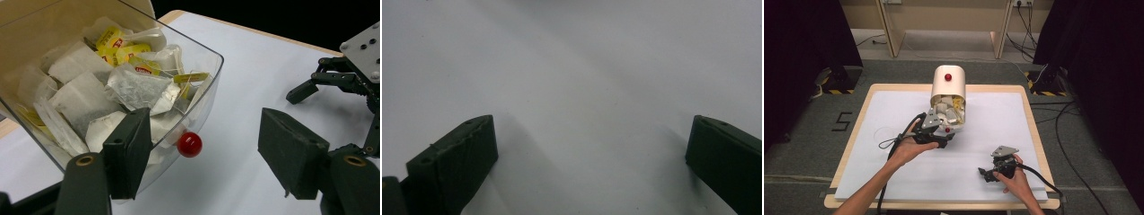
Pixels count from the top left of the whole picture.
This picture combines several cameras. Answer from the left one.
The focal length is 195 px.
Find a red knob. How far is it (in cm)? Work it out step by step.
Pixel: (189, 144)
Opposite edges: (189, 132), (189, 157)
Span in the image = 157 − 132 = 25 px
Physical span ≈ 1.7 cm
Distance from the camera = focal length × physical span ÷ span in the image = 195 × 1.7 ÷ 25 = 13.3 cm
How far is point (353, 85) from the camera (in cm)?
23.0
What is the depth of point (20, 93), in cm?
15.6
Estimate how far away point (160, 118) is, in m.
0.14
